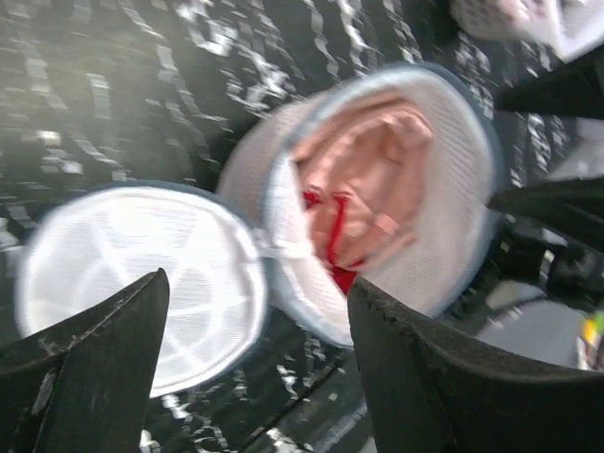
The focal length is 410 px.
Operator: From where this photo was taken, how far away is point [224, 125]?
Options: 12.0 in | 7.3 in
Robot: 12.0 in
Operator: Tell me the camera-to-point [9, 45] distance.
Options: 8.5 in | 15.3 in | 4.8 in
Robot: 8.5 in
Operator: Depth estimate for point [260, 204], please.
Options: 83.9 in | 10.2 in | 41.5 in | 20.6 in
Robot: 10.2 in
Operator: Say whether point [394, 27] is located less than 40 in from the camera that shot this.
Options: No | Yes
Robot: Yes
